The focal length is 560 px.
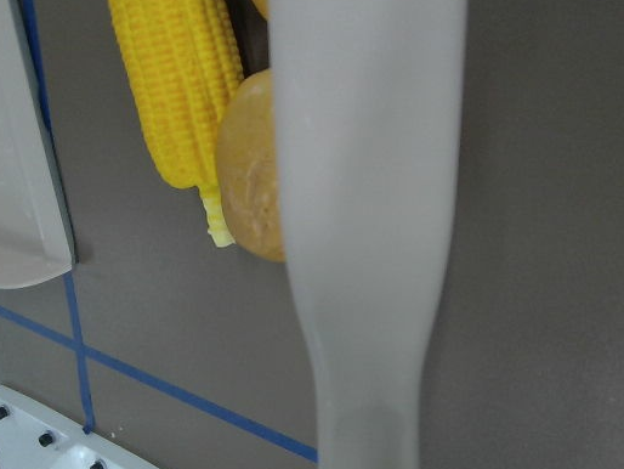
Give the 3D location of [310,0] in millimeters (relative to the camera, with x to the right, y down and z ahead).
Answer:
(0, -60, 144)

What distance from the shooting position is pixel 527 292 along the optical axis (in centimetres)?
23.3

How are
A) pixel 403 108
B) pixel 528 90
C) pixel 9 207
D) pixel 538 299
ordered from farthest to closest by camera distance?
pixel 9 207 → pixel 538 299 → pixel 528 90 → pixel 403 108

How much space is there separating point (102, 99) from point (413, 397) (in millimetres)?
250

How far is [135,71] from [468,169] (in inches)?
5.73

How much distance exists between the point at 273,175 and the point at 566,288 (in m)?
0.125

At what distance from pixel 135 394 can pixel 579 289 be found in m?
0.313

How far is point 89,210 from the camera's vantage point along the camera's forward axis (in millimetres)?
364

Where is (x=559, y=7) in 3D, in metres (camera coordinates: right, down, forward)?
(0.085, -0.078, 0.192)

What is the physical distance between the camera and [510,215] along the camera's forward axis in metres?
0.225

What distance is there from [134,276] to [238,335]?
0.085 meters

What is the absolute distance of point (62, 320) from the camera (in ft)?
1.394

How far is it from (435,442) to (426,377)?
38 mm

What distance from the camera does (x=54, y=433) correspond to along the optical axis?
461 mm

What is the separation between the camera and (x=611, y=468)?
0.789 feet

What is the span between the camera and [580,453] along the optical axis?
245mm

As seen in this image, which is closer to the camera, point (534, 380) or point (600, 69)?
point (600, 69)

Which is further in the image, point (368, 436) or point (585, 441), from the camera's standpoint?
point (585, 441)

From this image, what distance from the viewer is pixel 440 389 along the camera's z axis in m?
0.272

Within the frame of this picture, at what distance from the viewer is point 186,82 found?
9.18 inches

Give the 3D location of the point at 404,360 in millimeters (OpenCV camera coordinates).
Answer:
(27, 36, 162)

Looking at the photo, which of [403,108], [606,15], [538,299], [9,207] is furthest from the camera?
[9,207]

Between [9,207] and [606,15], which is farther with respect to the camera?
[9,207]
